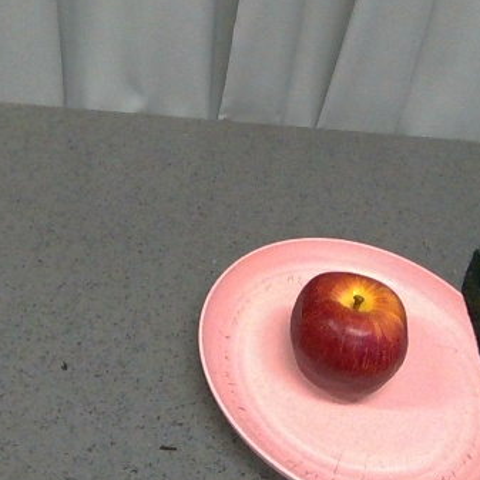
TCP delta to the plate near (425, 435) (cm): right: 15.9, down: 27.6, forward: 15.4
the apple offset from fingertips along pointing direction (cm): 18.3
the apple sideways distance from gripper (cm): right: 10.5
